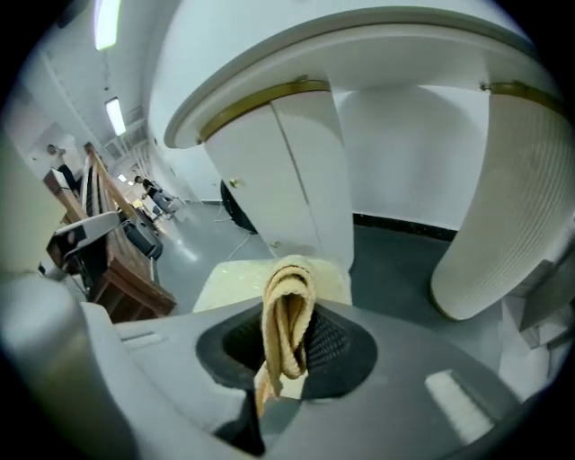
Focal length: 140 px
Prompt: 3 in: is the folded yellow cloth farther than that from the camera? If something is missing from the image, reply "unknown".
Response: yes

